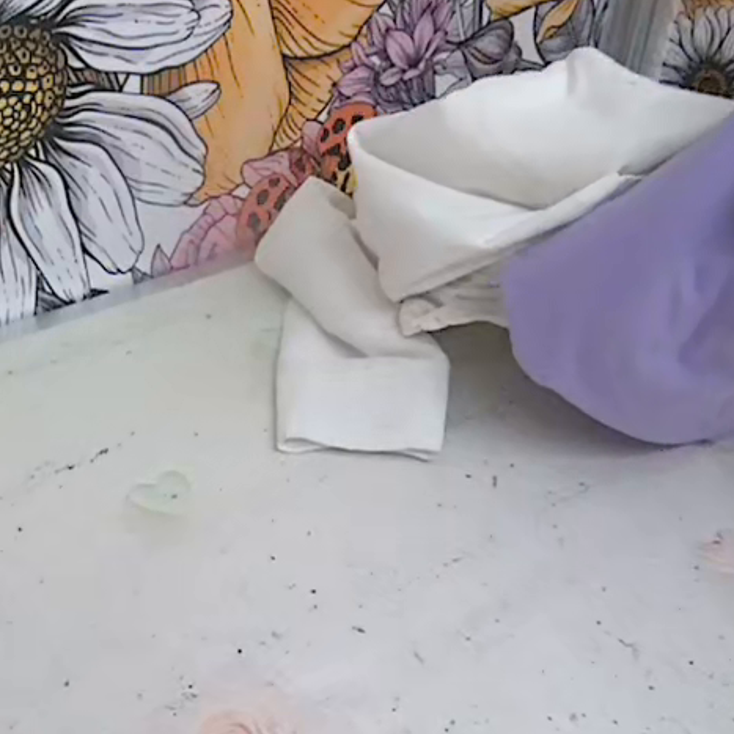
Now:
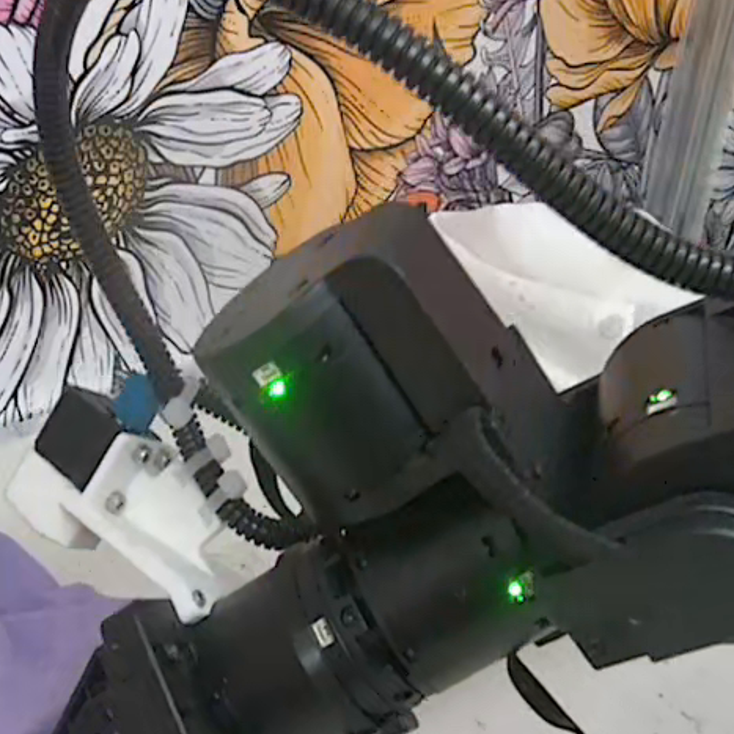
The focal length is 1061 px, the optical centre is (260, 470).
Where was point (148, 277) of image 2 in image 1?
[70, 192]
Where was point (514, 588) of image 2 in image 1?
moved
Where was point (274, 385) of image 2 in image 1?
moved
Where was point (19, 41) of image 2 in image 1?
out of view
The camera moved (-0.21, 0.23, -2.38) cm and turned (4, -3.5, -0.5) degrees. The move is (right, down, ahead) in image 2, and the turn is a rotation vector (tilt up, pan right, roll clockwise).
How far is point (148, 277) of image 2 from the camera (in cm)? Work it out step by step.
Same point in image 1: (70, 192)
Lens distortion: small, but non-square pixels can throw off triangulation
Depth by eye: about 72.8 cm
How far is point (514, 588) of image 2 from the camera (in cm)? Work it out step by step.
Same point in image 1: it moved, so can't triangulate
Depth by eye: about 28.6 cm
